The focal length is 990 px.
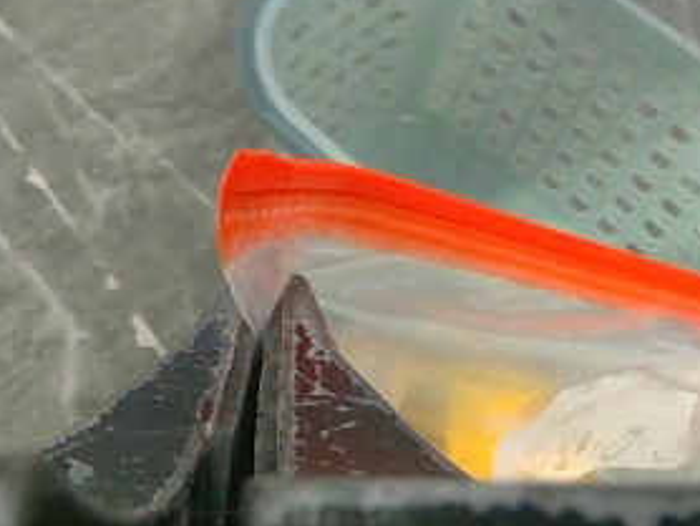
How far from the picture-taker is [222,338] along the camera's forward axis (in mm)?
118

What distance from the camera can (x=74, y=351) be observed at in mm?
538

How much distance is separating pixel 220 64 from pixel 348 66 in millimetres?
120

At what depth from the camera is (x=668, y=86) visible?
0.518 m

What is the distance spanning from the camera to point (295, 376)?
104 mm

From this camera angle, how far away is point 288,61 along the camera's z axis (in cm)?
49.0

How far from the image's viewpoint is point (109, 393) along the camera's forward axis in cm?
53.1

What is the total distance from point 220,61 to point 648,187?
28.5 centimetres

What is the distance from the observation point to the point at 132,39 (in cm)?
64.5

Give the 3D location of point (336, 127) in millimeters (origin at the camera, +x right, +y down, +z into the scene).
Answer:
(-9, -85, 606)

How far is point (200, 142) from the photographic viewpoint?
617 mm

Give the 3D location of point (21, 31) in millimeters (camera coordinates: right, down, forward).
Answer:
(-217, -153, 632)

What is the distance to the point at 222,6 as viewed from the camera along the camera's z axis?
67.3 centimetres

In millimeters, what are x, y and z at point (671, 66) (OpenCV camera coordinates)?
(166, -102, 509)

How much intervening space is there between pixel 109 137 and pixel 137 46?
76mm
